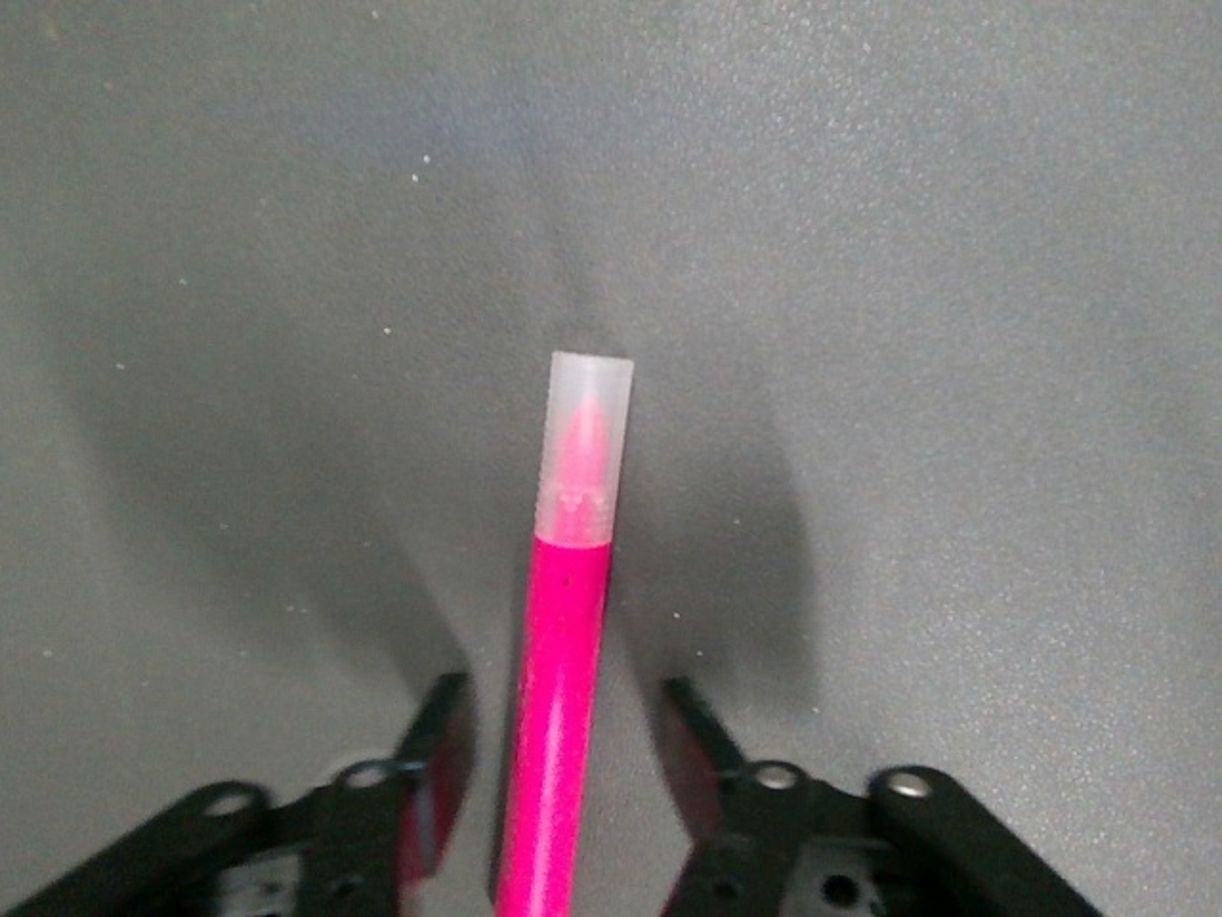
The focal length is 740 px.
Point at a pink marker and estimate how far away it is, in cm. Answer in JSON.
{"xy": [558, 705], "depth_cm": 14.6}
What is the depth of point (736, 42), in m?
0.13
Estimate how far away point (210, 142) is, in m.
0.15
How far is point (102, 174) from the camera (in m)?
0.15
